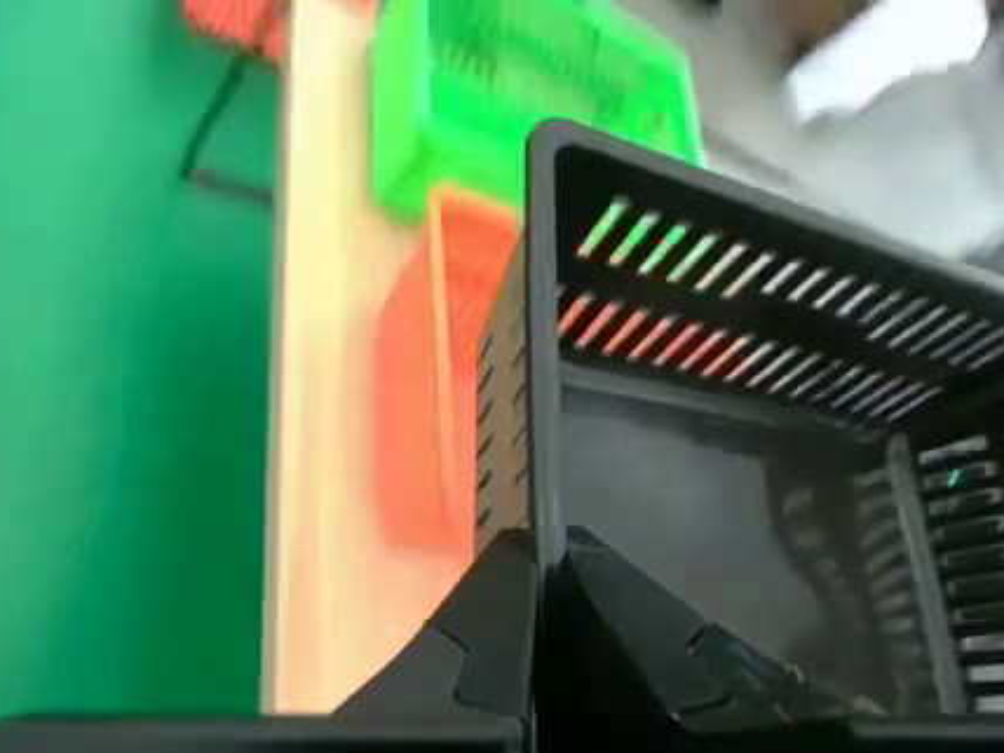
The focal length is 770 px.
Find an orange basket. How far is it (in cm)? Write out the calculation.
Location: (430, 324)
Edge pixels: (409, 543), (460, 191)
Size in the image = √((460 - 409)² + (543 - 191)²) = 356 px
True size ≈ 11.0 cm
Distance = focal length · true size / size in the image = 770 · 11.0 / 356 = 23.8 cm
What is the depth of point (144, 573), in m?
0.334
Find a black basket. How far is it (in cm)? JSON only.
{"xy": [831, 423], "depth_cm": 21.0}
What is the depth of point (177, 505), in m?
0.352
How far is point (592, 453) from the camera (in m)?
0.175
